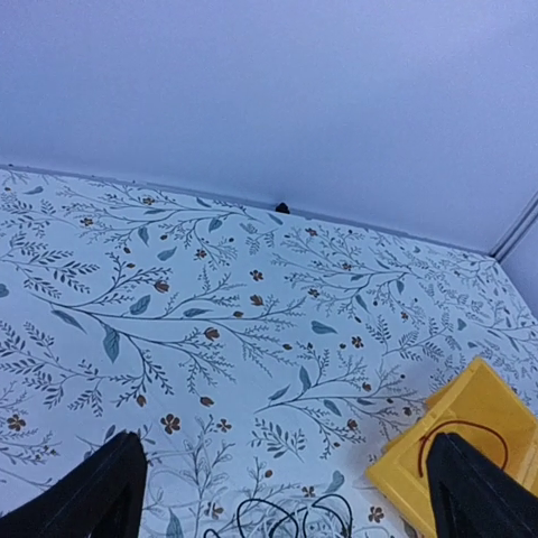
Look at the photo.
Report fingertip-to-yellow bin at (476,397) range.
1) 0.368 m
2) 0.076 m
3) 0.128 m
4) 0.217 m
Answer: 1) 0.368 m
